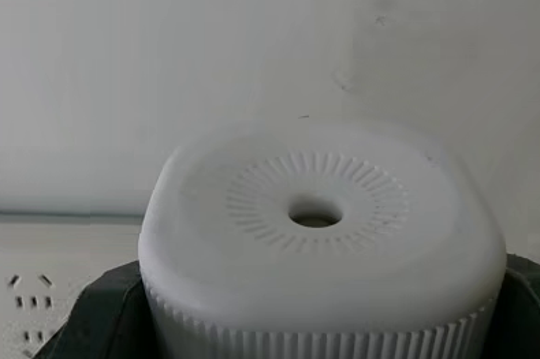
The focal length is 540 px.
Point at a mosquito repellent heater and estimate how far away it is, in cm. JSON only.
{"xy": [324, 258], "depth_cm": 7.5}
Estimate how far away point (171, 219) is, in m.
0.081
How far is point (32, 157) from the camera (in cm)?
21.4
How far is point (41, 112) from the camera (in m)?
0.198
